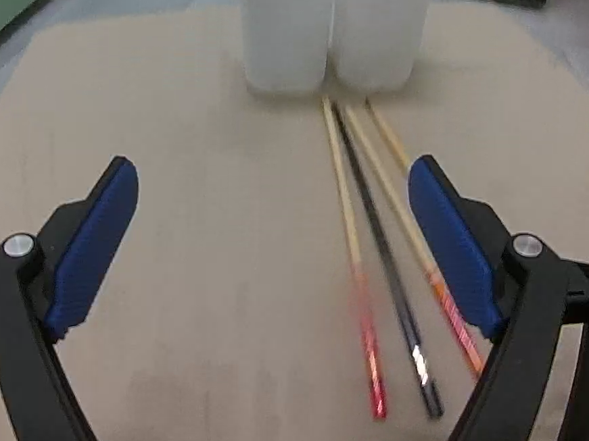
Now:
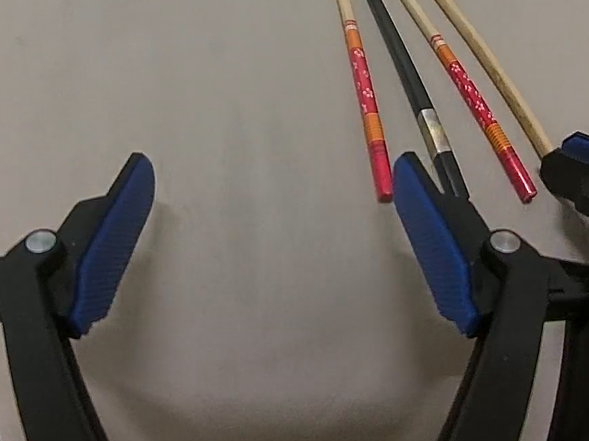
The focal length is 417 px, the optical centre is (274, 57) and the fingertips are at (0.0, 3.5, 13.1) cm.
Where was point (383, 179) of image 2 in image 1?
[379, 405]
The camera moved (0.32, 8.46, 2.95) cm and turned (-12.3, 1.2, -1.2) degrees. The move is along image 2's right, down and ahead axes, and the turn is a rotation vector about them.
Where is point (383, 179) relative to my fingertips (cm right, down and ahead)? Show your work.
In image 1: (379, 405)
Lens distortion: too large to triangulate
Depth ≈ 13.6 cm
Right of the camera ≈ 3.8 cm
Down from the camera ≈ 4.2 cm
Offset = (right, down, depth) - fingertips = (3.8, 4.2, 13.6) - (0.0, 3.5, 13.1) = (3.8, 0.7, 0.5) cm
Would closing now pinch that exact spot? maybe
